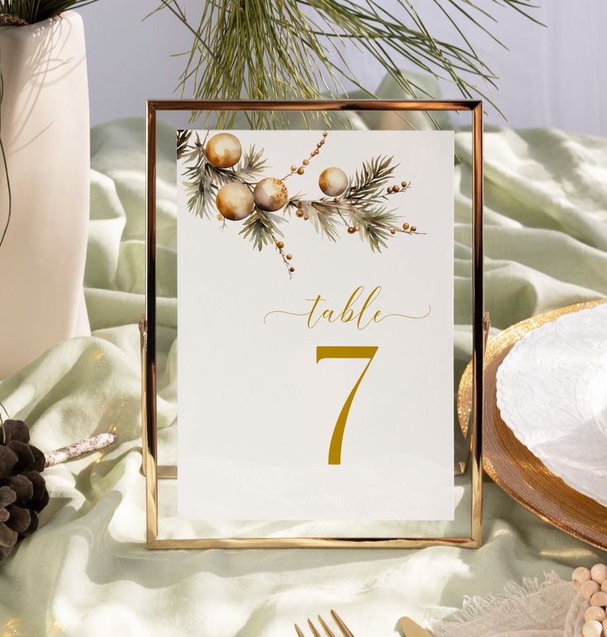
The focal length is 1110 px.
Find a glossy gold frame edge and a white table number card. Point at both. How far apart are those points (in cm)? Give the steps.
Glossy gold frame edge: at (149, 334), depth ≈ 51.2 cm
White table number card: at (316, 325), depth ≈ 50.5 cm
Gap in the image plane ≈ 7.7 cm
Depth gap = 51.2 - 50.5 = 0.7 cm
Straight-line distance = √(gap in the image plane² + depth gap²) = √(7.7² + 0.7²) = 7.7 cm
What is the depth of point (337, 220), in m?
0.50
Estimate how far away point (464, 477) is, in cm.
51.8
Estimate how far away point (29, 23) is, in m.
0.58
